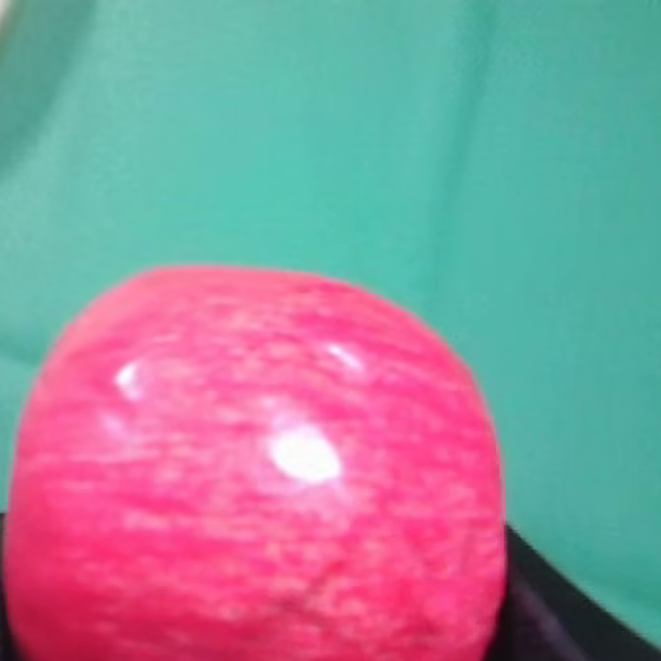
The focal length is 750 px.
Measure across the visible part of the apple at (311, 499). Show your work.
Actual span: about 5.8 cm
Edge pixels: (9, 499), (503, 499)
Span in the image = 503 - 9 = 494 px
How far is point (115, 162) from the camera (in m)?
0.25
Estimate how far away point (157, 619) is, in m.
0.07
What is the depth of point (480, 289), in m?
0.24
